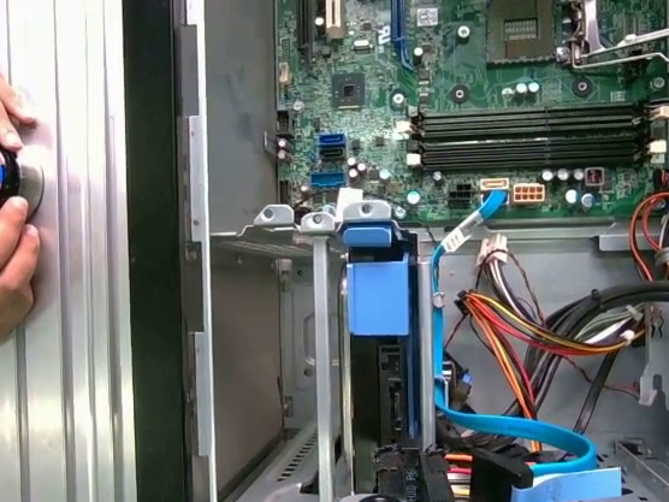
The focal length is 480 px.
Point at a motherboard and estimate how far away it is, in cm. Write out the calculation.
Pixel: (427, 105)
Endpoints: (278, 111), (656, 111)
Apparent size = 656 - 278 = 378 px
True size ≈ 23.0 cm
Depth = focal length × true size / apparent size = 480 × 23.0 / 378 = 29.2 cm
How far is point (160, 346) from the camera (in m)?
0.164
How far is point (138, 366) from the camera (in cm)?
16.4
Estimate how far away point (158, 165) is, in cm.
16.3
